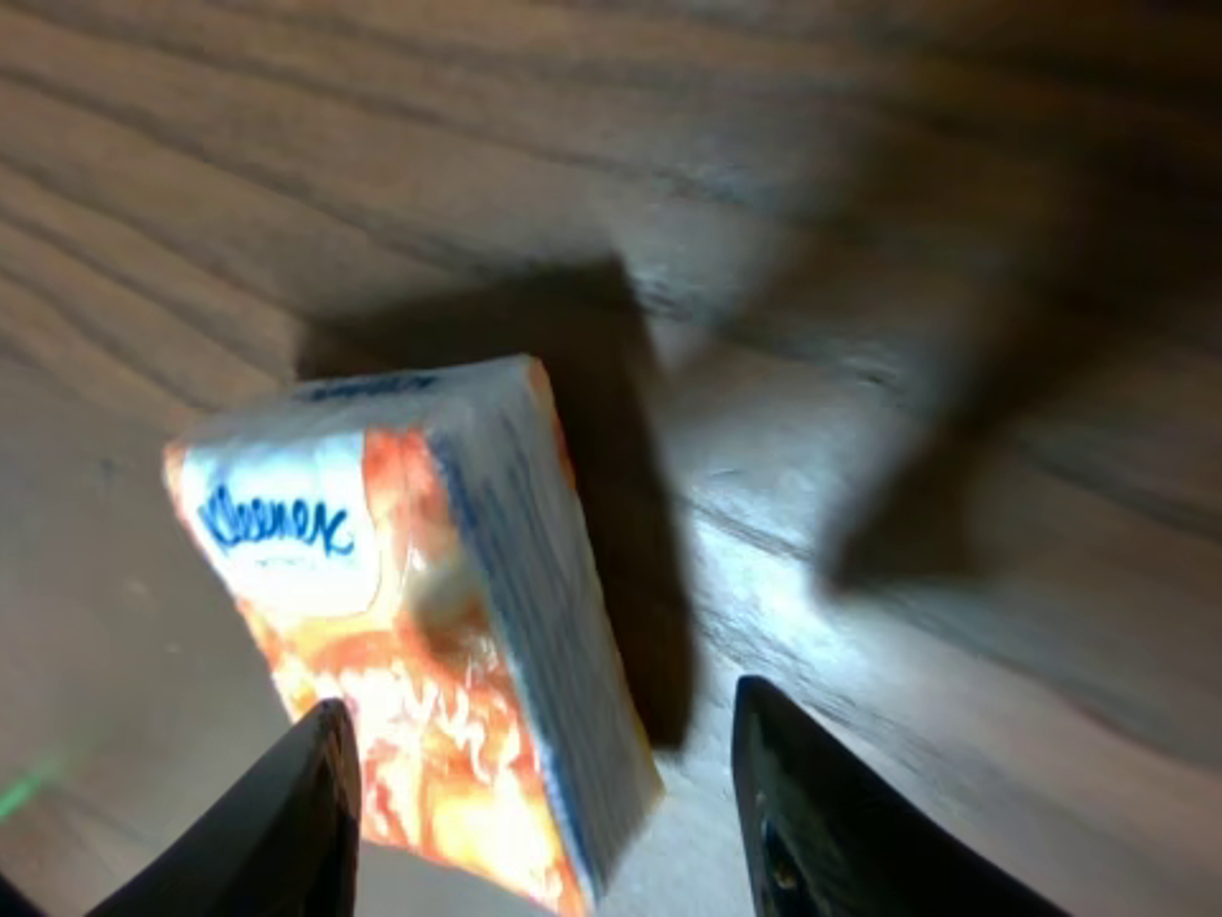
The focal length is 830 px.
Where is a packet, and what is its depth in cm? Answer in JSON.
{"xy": [380, 505], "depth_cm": 9.1}
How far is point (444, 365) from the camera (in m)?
0.12
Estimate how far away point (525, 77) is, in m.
0.09
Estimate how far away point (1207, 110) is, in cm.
6.4
